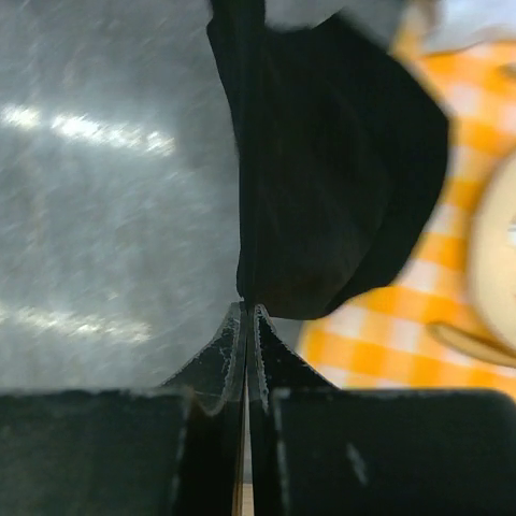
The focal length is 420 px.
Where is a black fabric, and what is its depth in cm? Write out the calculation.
Pixel: (340, 134)
Edge pixels: (321, 24), (353, 294)
Apparent span = sqrt((353 - 321)^2 + (294 - 24)^2) = 272 px
True span ≈ 21.3 cm
Distance from the camera = focal length * true span / apparent span = 420 * 21.3 / 272 = 32.9 cm
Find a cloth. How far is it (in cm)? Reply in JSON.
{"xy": [374, 343], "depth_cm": 33.6}
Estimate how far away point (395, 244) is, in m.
0.328
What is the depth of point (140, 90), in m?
0.316
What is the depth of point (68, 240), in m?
0.311
